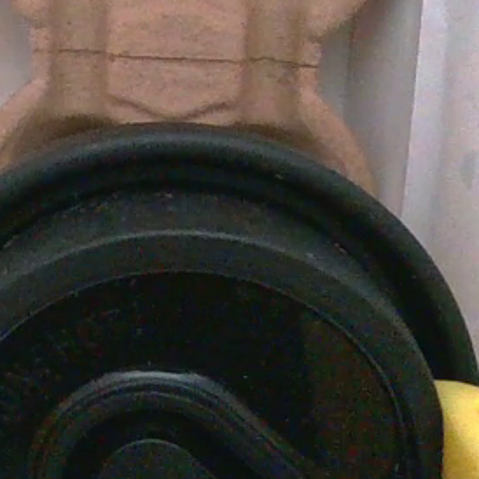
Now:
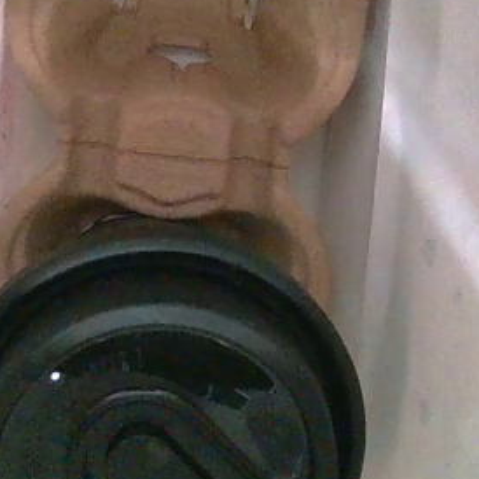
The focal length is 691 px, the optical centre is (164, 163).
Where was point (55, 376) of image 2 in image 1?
moved
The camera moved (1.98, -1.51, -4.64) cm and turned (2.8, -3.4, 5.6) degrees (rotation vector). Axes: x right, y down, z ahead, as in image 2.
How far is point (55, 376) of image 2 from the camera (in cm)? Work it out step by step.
Same point in image 1: it moved, so can't triangulate
Depth ~ 12.9 cm
